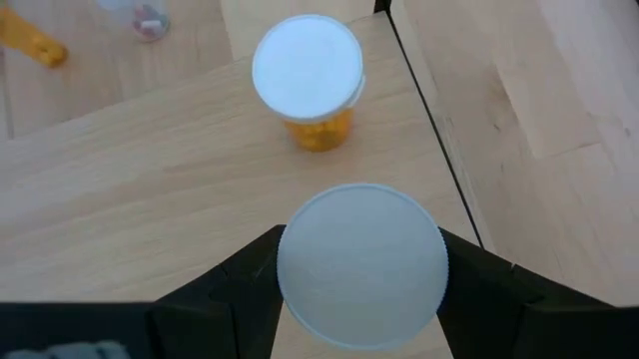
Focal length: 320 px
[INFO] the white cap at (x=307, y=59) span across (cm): 4
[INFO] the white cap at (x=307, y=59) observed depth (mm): 130
